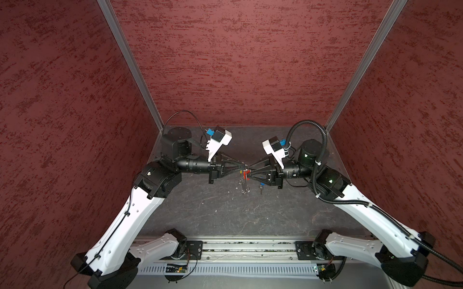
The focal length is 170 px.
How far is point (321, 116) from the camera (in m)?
1.206
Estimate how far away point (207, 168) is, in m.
0.474
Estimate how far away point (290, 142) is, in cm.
50.2
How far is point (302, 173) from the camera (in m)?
0.514
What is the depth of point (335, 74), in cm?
96.8
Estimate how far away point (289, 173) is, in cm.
51.4
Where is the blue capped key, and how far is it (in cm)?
(262, 184), 95.1 cm
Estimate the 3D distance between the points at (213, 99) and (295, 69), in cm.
50.1
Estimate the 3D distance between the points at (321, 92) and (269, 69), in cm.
37.0
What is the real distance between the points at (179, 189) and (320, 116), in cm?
102.5
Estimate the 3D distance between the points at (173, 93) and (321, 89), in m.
0.892
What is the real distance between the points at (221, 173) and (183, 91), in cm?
73.6
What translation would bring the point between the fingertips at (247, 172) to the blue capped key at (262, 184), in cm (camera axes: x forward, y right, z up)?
40.7, 10.6, -13.5
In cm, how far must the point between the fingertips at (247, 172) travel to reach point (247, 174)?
1.4
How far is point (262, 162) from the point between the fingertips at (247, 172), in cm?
5.7
